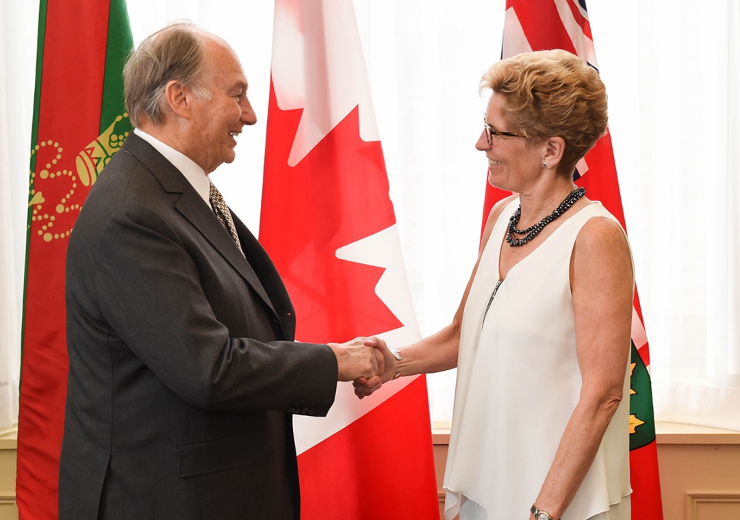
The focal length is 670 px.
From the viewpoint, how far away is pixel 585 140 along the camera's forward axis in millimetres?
1515

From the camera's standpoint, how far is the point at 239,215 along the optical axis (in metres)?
2.43

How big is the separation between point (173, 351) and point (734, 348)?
189 centimetres

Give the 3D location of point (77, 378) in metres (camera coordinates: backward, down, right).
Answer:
(-1.36, 0.24, -0.60)

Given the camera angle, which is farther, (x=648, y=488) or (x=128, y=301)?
(x=648, y=488)

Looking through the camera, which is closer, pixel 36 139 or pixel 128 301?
pixel 128 301

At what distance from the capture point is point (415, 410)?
2.12 meters

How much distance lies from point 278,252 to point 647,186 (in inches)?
51.6

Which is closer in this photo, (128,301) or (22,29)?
(128,301)

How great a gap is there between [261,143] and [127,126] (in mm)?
503

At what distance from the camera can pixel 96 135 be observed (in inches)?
80.4

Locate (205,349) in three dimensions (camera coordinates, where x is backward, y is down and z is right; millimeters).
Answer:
(-1226, 163, -301)

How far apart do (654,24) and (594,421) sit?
159 cm

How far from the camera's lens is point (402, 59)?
2400 mm

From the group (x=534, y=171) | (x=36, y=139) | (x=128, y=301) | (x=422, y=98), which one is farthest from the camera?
(x=422, y=98)

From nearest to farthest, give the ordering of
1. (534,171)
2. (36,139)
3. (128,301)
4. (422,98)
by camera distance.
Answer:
(128,301), (534,171), (36,139), (422,98)

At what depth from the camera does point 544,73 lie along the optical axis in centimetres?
148

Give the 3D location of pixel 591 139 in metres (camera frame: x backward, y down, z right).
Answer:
(-1.53, -0.27, 0.50)

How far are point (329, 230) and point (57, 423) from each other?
1028 mm

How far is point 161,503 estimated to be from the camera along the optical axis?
1.29 metres

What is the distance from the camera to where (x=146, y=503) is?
1289 mm

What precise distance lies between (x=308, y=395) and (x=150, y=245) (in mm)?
435

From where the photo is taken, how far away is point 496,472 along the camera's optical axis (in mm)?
1490
